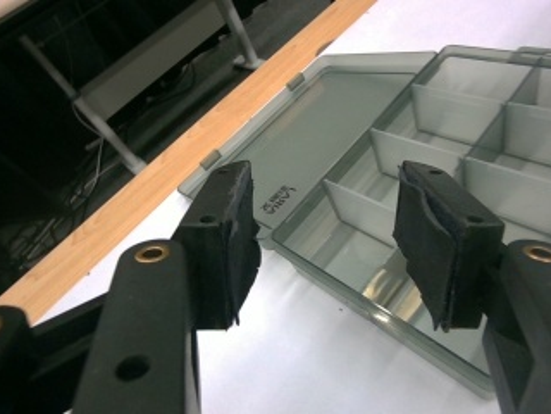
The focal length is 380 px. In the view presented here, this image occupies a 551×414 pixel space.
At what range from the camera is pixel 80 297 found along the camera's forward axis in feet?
1.00

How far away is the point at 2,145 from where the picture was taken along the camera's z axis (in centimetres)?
161.3

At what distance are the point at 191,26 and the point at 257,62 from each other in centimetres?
35.6

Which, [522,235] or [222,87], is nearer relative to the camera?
[522,235]

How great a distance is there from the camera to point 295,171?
0.29 meters

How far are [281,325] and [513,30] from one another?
31.7 cm

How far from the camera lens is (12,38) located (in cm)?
83.1

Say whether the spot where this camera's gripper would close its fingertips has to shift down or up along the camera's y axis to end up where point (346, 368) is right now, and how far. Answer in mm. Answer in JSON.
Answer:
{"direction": "down", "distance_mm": 82}

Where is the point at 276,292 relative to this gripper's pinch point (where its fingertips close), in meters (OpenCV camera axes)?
(-0.017, 0.052, 0.128)

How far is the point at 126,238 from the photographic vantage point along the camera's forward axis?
1.077 feet

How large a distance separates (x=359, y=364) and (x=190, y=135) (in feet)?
1.07

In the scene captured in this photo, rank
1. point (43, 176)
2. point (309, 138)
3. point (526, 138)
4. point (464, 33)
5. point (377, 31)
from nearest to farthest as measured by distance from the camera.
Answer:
point (526, 138) → point (309, 138) → point (464, 33) → point (377, 31) → point (43, 176)

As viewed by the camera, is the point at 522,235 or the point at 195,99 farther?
the point at 195,99

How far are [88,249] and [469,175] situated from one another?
0.34 meters

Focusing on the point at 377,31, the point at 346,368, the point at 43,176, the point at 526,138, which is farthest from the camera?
the point at 43,176

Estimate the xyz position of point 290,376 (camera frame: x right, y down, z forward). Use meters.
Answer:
(0.008, 0.092, 0.202)

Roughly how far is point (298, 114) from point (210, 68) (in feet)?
6.36

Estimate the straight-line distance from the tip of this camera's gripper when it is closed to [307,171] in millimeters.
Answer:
176

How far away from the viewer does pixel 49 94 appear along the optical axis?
1.69 m

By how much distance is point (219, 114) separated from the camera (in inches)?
17.46

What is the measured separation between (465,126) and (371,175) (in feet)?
0.23

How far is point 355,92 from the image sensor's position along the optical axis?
0.32 m

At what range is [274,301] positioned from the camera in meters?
0.23

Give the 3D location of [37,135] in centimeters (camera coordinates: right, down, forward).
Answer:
(-104.1, -31.4, 170.2)

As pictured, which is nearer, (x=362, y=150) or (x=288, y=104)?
(x=362, y=150)

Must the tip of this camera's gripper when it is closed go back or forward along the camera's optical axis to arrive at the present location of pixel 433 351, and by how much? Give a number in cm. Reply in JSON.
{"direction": "forward", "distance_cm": 3.7}

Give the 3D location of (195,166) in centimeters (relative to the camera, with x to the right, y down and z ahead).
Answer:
(-8.2, -4.2, 39.5)
